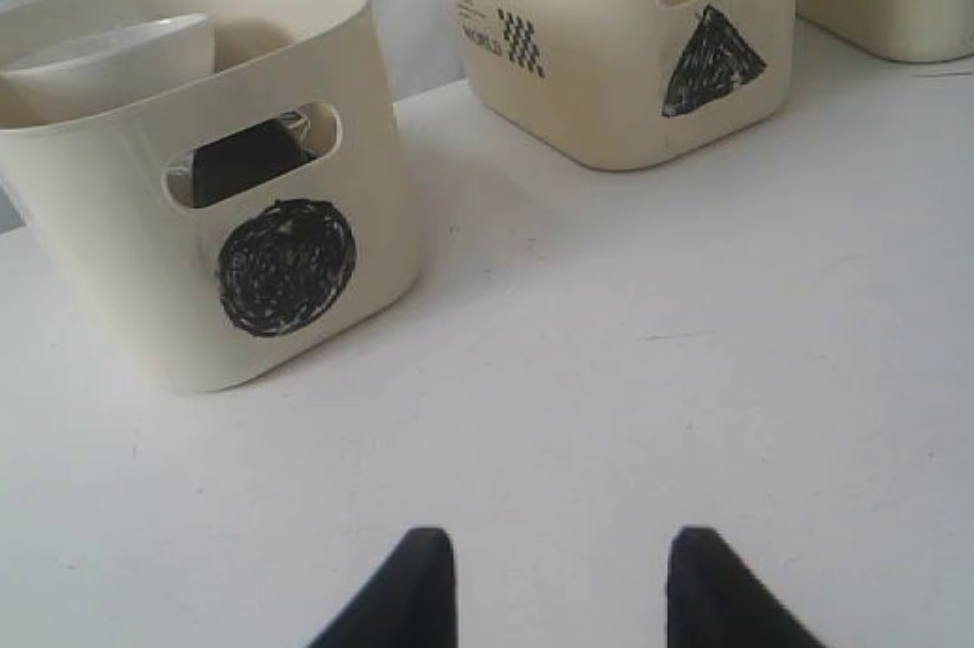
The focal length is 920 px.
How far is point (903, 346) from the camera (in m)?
0.383
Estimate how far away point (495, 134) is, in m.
0.641
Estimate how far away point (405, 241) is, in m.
0.459
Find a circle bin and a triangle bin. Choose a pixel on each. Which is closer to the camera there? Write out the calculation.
Circle bin: at (196, 185), depth ≈ 38.9 cm
Triangle bin: at (610, 40), depth ≈ 48.6 cm
Depths: 38.9 < 48.6
Closer: circle bin
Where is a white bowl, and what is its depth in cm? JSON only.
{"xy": [102, 64], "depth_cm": 47.7}
